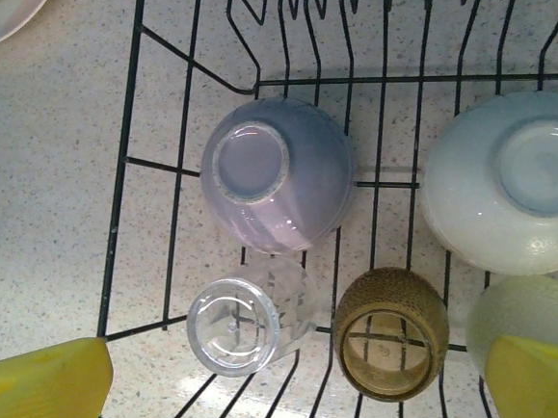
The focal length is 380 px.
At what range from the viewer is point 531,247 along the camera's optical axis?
19.2 centimetres

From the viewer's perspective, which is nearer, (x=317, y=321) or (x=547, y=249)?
(x=547, y=249)

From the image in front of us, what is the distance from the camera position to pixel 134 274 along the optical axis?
0.359 metres

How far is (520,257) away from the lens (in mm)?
199

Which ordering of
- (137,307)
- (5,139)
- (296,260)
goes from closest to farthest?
(296,260)
(137,307)
(5,139)

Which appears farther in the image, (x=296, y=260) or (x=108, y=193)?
(x=108, y=193)

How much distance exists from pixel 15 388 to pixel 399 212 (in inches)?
10.34

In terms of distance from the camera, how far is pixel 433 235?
0.279 metres

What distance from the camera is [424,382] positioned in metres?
0.180

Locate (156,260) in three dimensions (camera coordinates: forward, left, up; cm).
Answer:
(35.2, 11.3, -4.8)

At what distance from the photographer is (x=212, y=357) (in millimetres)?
216

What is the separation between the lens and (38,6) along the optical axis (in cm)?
39.5

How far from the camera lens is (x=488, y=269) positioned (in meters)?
0.224

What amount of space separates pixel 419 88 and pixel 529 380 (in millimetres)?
255

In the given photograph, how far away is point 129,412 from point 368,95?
353 millimetres

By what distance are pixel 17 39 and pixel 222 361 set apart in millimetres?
442

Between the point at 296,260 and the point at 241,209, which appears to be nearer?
the point at 241,209

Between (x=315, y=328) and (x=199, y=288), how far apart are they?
0.112 m

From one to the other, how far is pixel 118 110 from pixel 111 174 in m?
0.065

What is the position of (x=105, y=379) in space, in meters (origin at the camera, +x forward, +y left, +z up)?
(0.093, 0.043, -0.042)

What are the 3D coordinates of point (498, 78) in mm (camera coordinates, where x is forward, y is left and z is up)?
(270, -161, 95)

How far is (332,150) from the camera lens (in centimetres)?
24.3

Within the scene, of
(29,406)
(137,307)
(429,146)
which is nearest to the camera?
(29,406)
